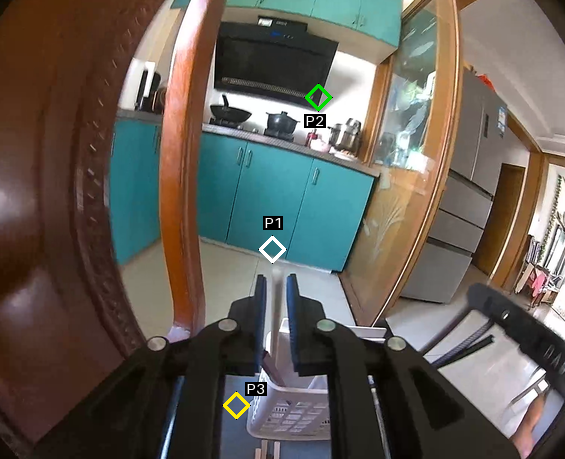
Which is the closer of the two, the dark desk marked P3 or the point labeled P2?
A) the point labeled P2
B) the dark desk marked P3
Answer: B) the dark desk marked P3
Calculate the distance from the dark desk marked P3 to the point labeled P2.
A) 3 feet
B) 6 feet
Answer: B) 6 feet
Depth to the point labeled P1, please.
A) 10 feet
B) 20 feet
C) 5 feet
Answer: C) 5 feet
